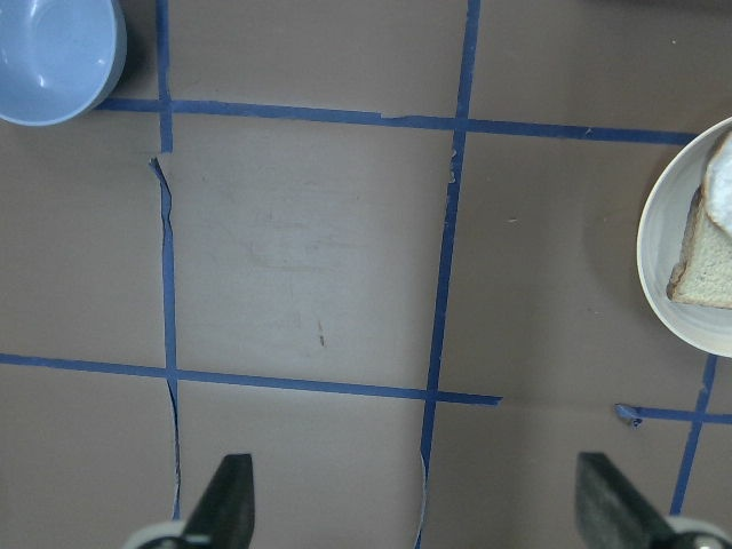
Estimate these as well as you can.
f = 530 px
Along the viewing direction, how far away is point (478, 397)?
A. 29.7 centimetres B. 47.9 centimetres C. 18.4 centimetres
B.

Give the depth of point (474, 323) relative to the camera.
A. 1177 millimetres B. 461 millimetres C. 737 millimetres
B.

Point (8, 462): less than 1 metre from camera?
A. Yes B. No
A.

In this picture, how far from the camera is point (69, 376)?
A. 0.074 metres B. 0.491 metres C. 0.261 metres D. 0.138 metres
B.

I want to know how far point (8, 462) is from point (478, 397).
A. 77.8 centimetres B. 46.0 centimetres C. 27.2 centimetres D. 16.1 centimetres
B.

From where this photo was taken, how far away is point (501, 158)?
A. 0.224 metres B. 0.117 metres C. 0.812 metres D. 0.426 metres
D.

